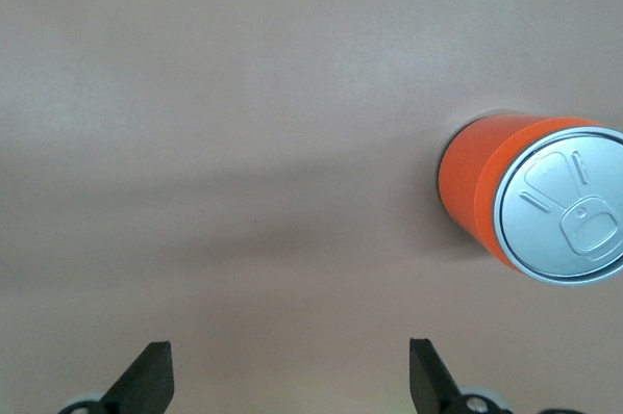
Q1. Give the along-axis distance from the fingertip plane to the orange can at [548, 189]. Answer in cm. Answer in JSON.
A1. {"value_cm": 23.5}

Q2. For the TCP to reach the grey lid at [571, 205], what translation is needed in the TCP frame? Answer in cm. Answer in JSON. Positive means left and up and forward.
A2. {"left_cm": -26.3, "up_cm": 2.6, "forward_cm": 23.4}

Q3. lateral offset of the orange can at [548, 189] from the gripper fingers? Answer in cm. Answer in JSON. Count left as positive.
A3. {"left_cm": -24.0}

